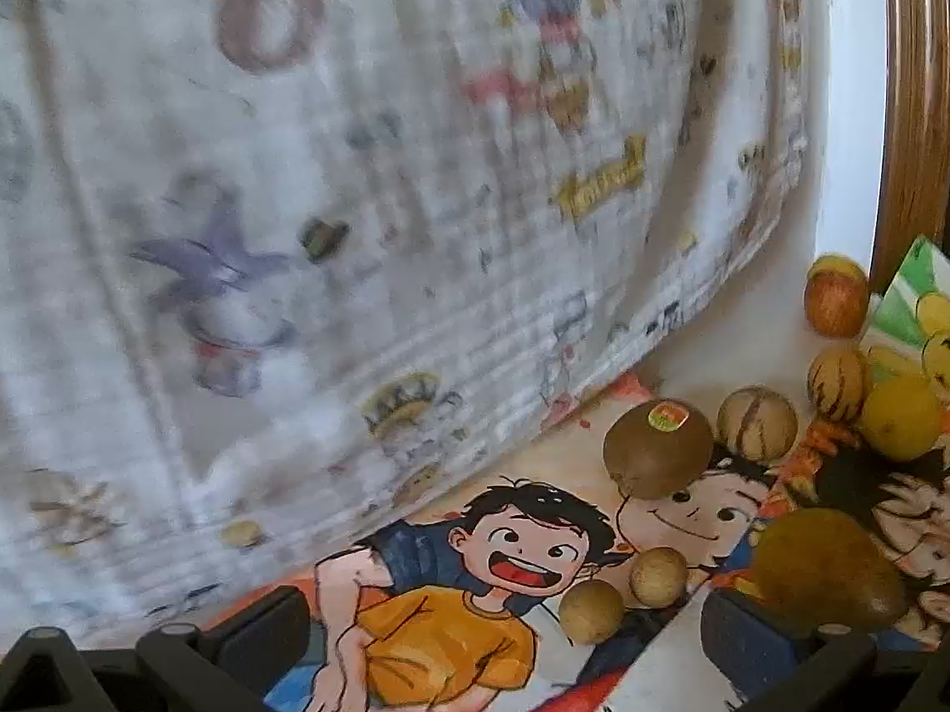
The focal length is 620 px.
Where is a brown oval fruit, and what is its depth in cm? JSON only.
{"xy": [829, 569], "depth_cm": 22.3}
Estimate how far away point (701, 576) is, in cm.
27.9
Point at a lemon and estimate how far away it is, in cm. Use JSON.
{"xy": [900, 417], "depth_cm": 32.7}
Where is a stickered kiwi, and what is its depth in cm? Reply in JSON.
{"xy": [657, 450], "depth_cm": 30.9}
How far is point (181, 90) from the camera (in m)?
0.14
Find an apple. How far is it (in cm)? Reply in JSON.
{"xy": [838, 303], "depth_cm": 48.8}
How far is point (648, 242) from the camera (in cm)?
33.8
